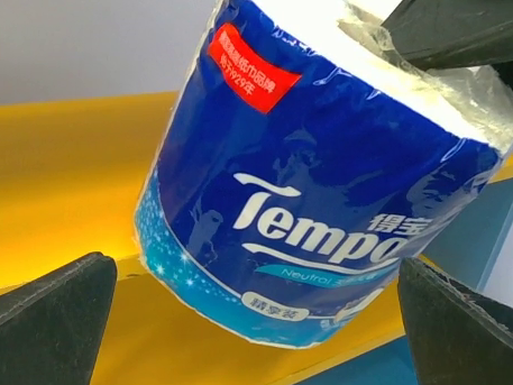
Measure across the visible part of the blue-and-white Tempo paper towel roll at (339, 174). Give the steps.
Real span ~ 9.2 cm
Edge pixels: (180, 95), (444, 226)
Span in pixels = sqrt((444 - 180)**2 + (226 - 95)**2) = 295 px
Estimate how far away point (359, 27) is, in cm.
14.9
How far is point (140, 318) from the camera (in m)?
0.36
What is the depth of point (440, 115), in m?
0.13
